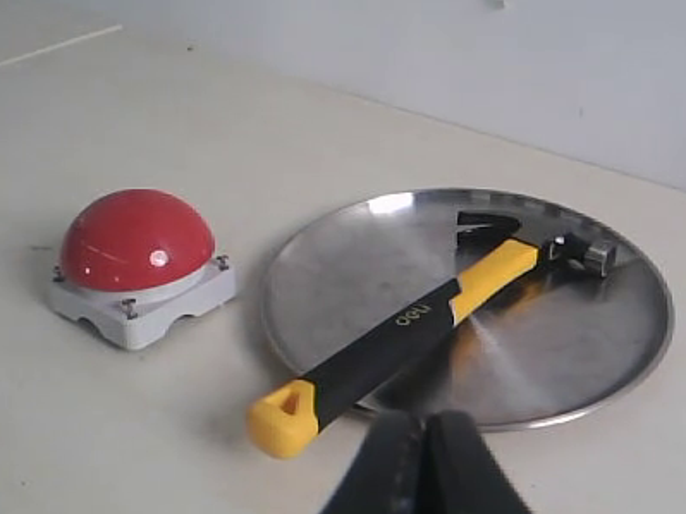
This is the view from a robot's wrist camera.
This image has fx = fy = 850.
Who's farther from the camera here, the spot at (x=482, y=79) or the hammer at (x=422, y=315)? It would be the spot at (x=482, y=79).
